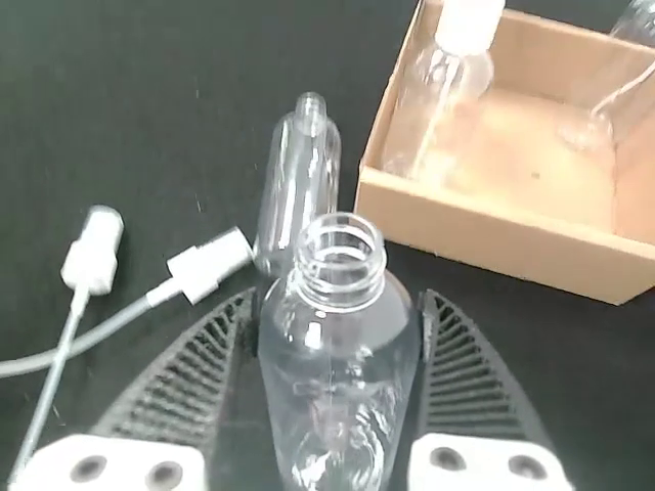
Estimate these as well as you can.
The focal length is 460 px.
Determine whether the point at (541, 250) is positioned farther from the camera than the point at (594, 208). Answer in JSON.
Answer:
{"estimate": false}
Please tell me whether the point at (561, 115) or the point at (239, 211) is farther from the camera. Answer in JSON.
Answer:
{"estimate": "point at (561, 115)"}
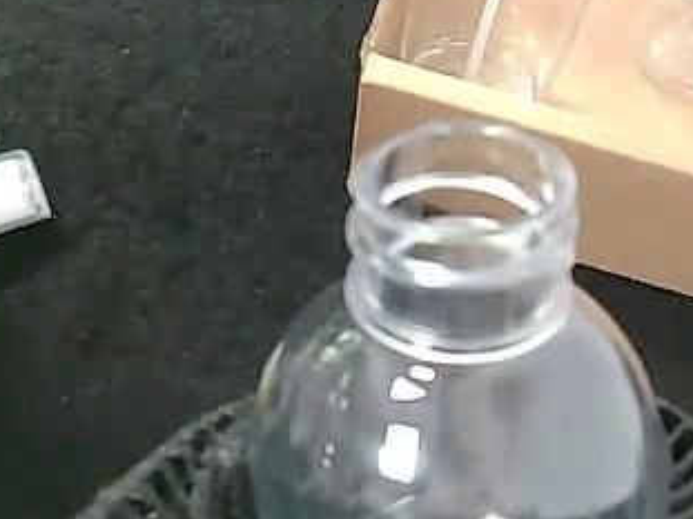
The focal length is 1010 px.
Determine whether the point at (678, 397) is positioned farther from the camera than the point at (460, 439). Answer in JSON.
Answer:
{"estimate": true}
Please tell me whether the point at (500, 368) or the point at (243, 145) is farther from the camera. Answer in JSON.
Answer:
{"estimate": "point at (243, 145)"}
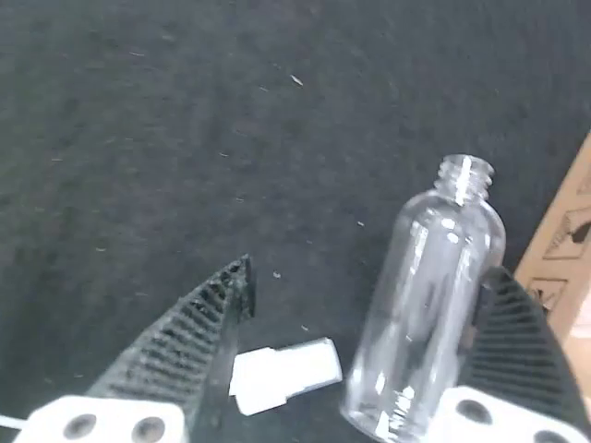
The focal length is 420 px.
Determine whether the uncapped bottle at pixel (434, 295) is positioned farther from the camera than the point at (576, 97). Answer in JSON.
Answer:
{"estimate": false}
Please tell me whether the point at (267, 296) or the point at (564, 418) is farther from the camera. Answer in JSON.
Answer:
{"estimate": "point at (267, 296)"}
